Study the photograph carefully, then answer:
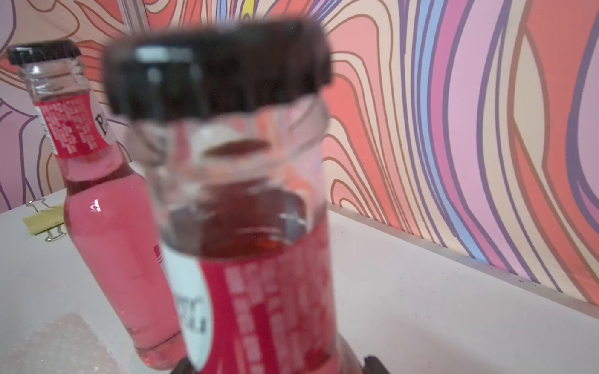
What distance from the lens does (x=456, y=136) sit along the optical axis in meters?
0.30

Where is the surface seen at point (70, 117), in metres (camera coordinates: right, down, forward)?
(-0.118, -0.033, 0.144)

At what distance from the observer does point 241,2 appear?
1.438 ft

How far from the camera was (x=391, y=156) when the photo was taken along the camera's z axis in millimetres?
350

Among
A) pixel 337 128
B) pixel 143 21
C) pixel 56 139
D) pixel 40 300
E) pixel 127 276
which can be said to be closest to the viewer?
pixel 56 139

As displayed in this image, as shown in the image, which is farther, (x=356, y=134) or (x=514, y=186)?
(x=356, y=134)

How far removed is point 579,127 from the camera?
24.1cm

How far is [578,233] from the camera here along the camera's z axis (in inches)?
10.17

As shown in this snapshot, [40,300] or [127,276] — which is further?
[40,300]

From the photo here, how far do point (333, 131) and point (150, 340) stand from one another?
0.30m

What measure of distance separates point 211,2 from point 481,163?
1.476 ft

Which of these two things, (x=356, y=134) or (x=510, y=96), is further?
(x=356, y=134)

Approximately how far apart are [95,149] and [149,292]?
0.09 m

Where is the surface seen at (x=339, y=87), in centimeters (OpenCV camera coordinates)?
(4.8, -11.5, 37.1)

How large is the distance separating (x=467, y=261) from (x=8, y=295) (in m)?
0.49

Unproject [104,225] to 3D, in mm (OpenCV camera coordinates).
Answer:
(-113, 21, 158)

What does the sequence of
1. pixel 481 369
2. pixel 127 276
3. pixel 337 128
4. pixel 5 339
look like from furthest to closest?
pixel 337 128 → pixel 5 339 → pixel 481 369 → pixel 127 276

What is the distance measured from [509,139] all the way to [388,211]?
0.14 metres

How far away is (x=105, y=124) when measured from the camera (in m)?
0.16

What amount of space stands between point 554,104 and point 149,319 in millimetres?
351

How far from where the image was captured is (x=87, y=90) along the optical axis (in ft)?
0.50

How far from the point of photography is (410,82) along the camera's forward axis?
31.4 centimetres

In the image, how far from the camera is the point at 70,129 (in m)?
0.14
